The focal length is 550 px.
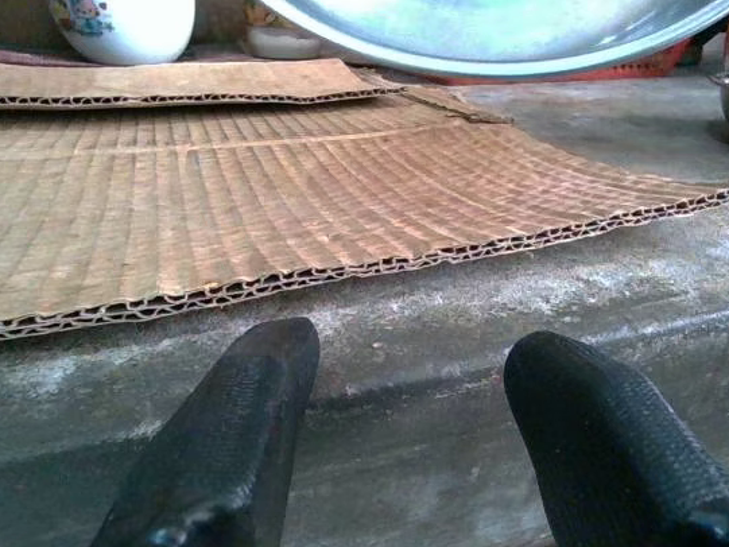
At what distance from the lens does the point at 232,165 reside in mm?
215

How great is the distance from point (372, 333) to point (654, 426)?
0.071 meters

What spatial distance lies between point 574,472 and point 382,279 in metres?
0.082

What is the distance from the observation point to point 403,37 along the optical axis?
0.594 ft

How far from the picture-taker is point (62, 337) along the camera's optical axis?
0.123 m

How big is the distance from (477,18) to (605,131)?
0.529ft

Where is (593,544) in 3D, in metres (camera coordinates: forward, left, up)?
(0.065, -0.028, -0.033)

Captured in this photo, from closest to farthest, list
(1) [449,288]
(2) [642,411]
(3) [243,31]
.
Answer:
(2) [642,411]
(1) [449,288]
(3) [243,31]

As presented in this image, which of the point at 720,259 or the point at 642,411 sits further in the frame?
the point at 720,259

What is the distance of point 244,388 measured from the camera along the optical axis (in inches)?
2.88

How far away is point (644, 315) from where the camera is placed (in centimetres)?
13.8

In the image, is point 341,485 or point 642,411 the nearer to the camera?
point 642,411

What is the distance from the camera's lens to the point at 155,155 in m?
0.225

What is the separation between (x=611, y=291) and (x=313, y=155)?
0.434 feet

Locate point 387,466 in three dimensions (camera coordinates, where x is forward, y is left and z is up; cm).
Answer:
(12.9, -0.5, -4.6)

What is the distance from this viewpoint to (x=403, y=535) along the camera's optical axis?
0.144m

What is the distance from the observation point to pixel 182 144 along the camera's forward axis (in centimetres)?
24.0

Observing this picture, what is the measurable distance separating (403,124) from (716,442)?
19.2 cm

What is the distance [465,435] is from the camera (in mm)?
132

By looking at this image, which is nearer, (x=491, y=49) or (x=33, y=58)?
(x=491, y=49)

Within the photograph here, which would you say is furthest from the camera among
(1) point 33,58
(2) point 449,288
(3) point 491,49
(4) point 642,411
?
(1) point 33,58

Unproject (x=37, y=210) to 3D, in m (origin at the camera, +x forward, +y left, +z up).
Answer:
(0.170, 0.099, 0.019)

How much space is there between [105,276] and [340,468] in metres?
0.071
